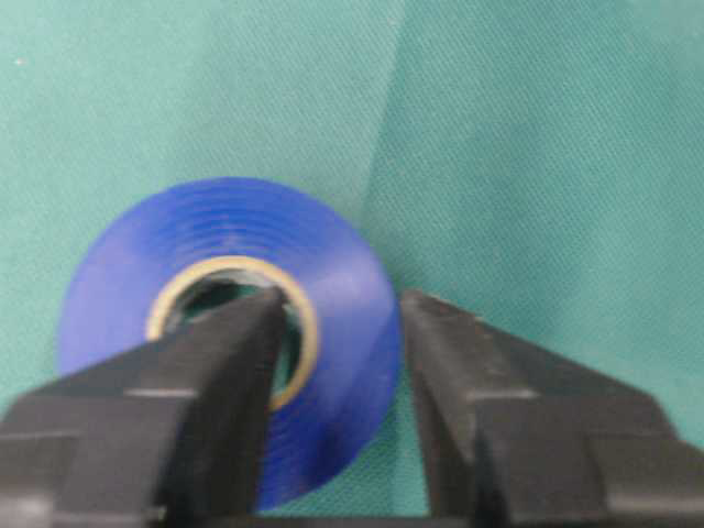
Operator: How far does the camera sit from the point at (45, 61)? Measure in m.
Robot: 0.172
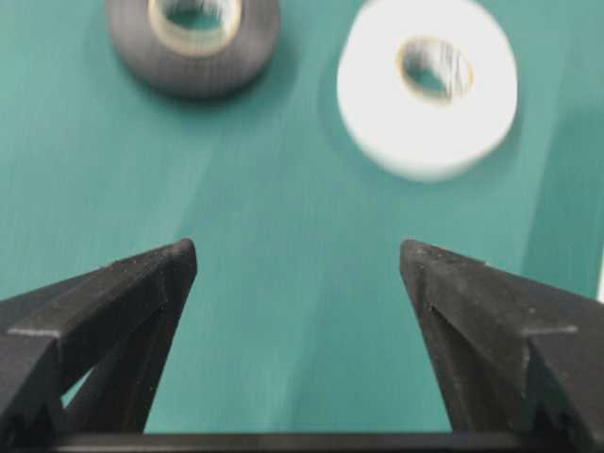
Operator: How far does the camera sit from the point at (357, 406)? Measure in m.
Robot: 0.231
